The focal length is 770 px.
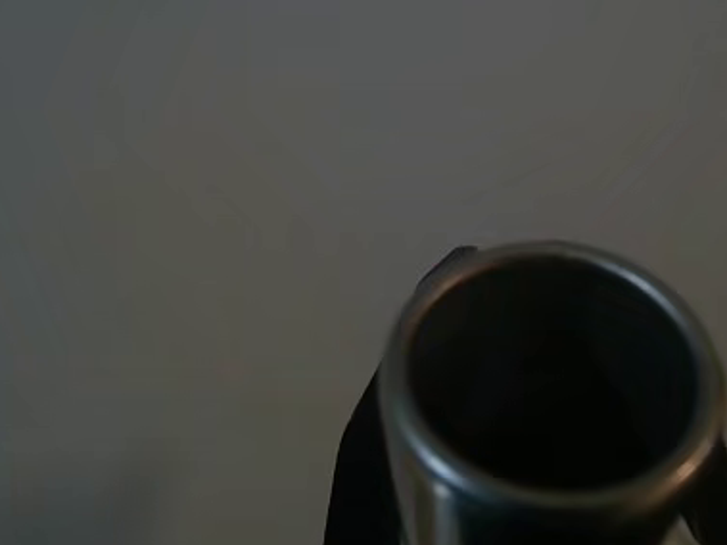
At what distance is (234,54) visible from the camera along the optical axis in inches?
13.83

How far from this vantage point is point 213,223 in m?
0.406

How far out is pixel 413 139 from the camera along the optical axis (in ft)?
1.265

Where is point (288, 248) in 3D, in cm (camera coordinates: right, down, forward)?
(-3.9, -1.3, 41.9)

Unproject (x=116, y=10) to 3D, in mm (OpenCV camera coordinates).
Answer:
(-105, -112, 335)

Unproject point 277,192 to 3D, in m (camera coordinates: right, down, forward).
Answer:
(-0.043, -0.041, 0.398)

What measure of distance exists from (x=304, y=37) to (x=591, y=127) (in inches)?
6.10

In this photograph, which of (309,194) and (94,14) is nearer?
(94,14)

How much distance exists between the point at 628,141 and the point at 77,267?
29.4cm

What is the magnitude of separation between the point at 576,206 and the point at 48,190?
0.883ft

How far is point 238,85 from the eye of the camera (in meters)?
0.361

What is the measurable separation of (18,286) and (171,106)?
5.16 inches

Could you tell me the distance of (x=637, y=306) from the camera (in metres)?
0.066

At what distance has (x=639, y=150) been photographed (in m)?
0.401

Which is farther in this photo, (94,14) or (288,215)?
(288,215)

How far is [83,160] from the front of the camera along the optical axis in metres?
0.378

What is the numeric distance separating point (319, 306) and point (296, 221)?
0.058 m

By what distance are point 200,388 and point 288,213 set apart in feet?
0.423

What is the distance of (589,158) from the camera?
40.2 cm

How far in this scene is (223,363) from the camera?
462mm

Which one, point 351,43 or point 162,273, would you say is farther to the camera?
point 162,273
